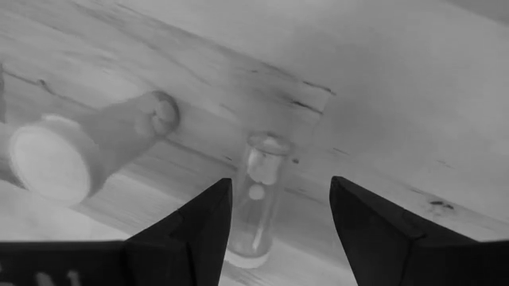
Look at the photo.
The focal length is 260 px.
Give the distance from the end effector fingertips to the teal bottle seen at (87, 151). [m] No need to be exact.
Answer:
approximately 0.07 m
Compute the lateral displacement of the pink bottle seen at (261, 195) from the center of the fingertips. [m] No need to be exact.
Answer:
left 0.01 m
